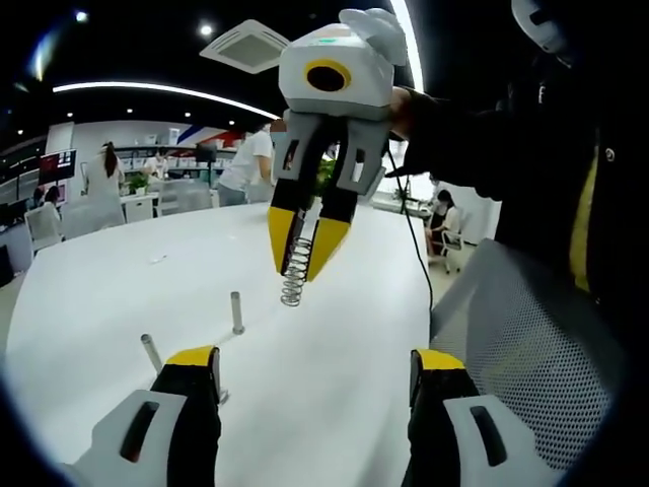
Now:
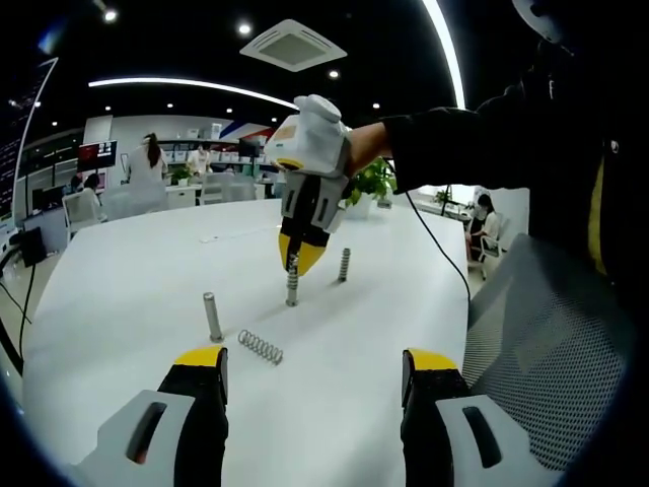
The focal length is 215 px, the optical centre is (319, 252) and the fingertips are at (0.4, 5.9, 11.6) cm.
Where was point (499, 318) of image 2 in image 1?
[463, 330]
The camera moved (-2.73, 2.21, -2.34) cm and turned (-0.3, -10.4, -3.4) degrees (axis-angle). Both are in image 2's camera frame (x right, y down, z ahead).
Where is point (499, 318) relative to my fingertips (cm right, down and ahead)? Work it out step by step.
Same point in image 1: (463, 330)
Lens distortion: significant, but it mostly cancels in the depth
Without the rotation = (463, 330) rotated by (0.3, 10.4, 3.4) degrees = (522, 352)
Disparity in y = 352 − 318 = 34 px
Pixels from centre = 352 − 252 = 100 px
Depth = (focal length × move down − pixels from centre × move ahead) / disparity = (215 × 2.21 − 100 × (-2.34)) / 34 = (475.15 − (-234)) / 34 = 709.15 / 34 = 20.9 cm
Right of the camera ≈ 24.8 cm
Down from the camera ≈ 9.1 cm
Offset = (right, down, depth) − fingertips = (24.8, 9.1, 20.9) − (0.4, 5.9, 11.6) = (24.4, 3.2, 9.3) cm
Between the fingers? no
